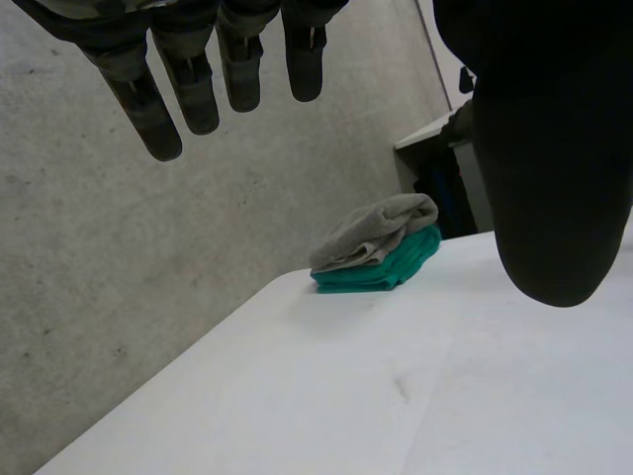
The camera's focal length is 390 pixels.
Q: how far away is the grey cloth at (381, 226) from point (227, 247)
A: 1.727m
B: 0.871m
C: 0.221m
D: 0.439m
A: D
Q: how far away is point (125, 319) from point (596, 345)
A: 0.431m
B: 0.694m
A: B
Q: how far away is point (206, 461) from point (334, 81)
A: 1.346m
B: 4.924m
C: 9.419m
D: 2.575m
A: A
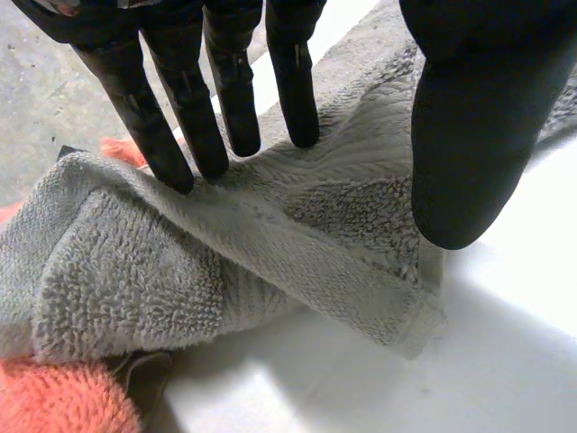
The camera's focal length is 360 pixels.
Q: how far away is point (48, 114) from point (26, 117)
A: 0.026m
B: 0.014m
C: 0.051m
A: A
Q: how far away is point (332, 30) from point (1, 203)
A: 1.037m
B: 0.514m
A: B
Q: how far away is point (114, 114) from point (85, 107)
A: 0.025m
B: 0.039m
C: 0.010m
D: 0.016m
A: B
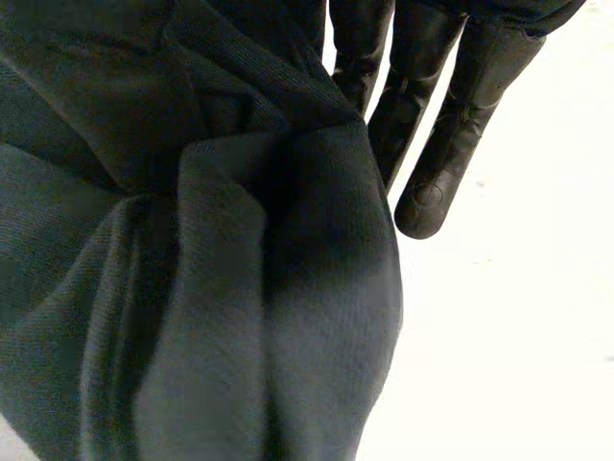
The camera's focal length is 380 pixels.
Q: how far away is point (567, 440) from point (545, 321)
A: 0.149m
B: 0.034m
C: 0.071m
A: A
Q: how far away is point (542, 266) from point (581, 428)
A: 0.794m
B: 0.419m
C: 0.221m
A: C
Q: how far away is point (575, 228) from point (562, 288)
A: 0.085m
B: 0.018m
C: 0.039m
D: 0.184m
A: A
